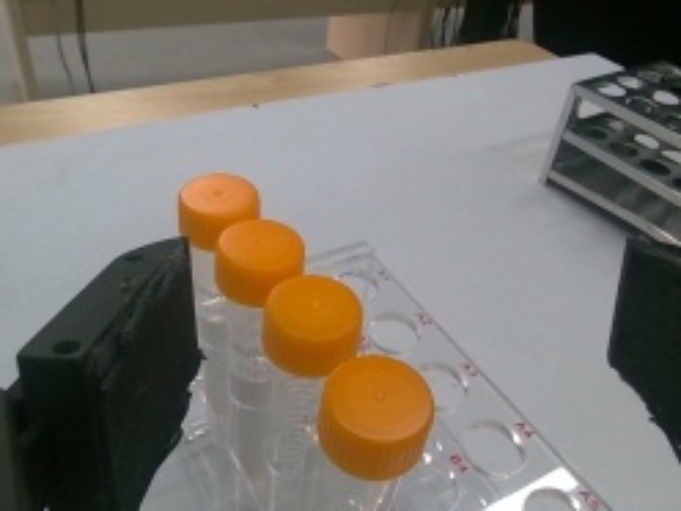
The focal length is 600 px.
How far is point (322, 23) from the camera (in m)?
2.604
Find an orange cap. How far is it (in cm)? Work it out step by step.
Position in the image: (377, 396)
Edge pixels: (376, 355), (376, 479)
Size in the image = 479 − 355 = 124 px
Physical size ≈ 2.2 cm
Distance from the camera = focal length × physical size ÷ size in the image = 600 × 2.2 ÷ 124 = 10.6 cm
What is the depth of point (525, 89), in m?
0.546
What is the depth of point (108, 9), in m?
1.413
